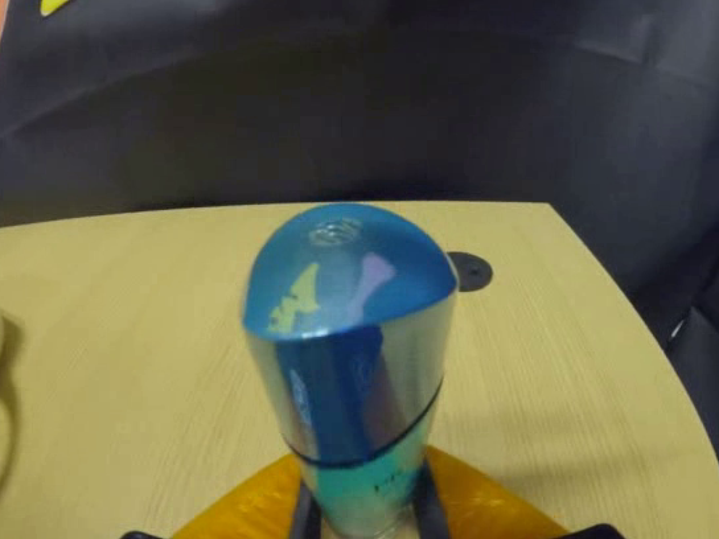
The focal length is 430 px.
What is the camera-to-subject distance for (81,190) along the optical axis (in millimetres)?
476

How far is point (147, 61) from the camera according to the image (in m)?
0.38

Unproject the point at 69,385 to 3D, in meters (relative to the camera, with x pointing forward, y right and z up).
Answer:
(0.250, -0.225, -0.103)

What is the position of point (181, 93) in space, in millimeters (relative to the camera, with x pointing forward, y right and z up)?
(412, -210, 233)

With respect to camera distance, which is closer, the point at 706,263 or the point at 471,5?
the point at 471,5

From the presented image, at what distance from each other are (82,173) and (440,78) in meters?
0.48

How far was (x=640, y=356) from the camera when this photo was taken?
24.6 centimetres

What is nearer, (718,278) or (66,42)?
(66,42)

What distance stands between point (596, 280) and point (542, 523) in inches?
11.95

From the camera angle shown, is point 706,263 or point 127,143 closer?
point 127,143

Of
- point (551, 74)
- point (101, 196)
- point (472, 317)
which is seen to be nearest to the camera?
point (472, 317)

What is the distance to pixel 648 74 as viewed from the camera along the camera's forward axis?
37.0cm

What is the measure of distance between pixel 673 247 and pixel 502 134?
390 millimetres

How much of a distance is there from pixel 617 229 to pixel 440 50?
1.237ft

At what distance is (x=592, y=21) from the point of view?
1.112 ft

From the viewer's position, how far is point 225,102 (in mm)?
424

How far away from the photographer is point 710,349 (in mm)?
578

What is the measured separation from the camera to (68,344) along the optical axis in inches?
11.45

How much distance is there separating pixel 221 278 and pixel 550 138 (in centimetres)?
40.9

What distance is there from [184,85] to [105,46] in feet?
0.43

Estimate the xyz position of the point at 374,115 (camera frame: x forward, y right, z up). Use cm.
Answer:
(43.7, 1.7, 19.7)

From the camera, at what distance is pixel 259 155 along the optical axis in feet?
1.53

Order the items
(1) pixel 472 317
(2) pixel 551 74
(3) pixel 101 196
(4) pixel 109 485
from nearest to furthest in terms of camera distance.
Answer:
(4) pixel 109 485
(1) pixel 472 317
(2) pixel 551 74
(3) pixel 101 196
